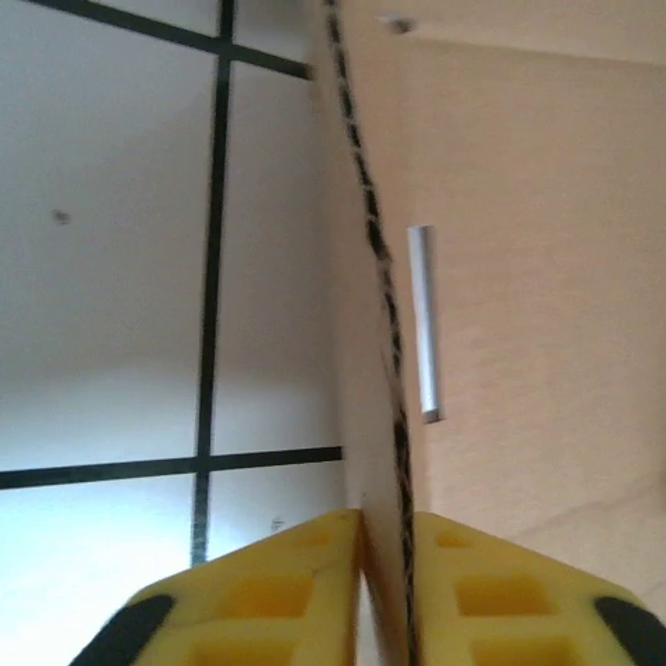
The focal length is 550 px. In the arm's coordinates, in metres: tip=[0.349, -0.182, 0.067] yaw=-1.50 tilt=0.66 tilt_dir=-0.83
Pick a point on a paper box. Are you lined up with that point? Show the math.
Paper box: at (587, 279)
Spot straight below the gripper: (265, 456)
Gap right in the picture ≈ 0.119 m
Gap up in the picture ≈ 0.048 m
Picture right, in the arm's axes = (cos(yaw), sin(yaw)) = (cos(-1.50), sin(-1.50)) = (0.071, -0.997)
Picture up, in the arm's axes = (-sin(yaw), cos(yaw)) = (0.997, 0.071)
Move = gap right × picture right + gap up × picture up = 0.119 × (0.071, -0.997) + 0.048 × (0.997, 0.071) = (0.056, -0.115) m
Target = tip + move = (0.349, -0.182) + (0.056, -0.115) = (0.405, -0.297) m
Distance to move = √(0.056² + (-0.115)²) = 0.128 m
Lined up (within 0.02 m)? 0.128 ≥ 0.02, so no
